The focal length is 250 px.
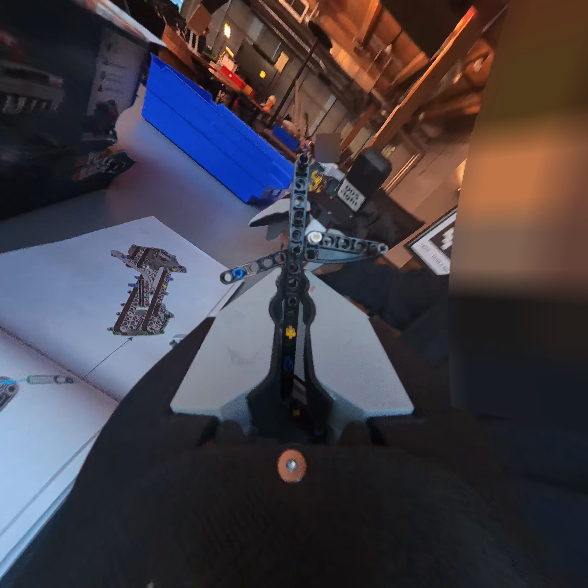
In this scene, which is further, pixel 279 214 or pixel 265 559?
pixel 279 214

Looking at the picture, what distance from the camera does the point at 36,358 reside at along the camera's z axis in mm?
114

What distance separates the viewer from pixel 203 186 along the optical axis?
1.446ft

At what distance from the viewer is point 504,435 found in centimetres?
26.0

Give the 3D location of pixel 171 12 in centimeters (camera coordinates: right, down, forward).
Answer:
(-126.1, -289.6, 253.7)

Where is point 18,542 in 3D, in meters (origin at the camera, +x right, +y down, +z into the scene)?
(-0.091, 0.082, 0.081)

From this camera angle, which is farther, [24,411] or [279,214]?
[279,214]

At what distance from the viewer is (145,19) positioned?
1.979 m

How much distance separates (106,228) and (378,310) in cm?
46.4

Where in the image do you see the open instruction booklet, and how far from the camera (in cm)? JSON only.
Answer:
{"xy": [95, 286], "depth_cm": 18.1}

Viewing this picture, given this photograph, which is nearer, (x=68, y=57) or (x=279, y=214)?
(x=68, y=57)

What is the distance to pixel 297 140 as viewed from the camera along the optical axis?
2.636m

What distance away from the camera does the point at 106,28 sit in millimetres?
162

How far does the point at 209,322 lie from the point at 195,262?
0.203 meters

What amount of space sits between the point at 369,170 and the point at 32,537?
367 mm

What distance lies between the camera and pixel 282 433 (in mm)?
181

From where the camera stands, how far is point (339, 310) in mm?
99
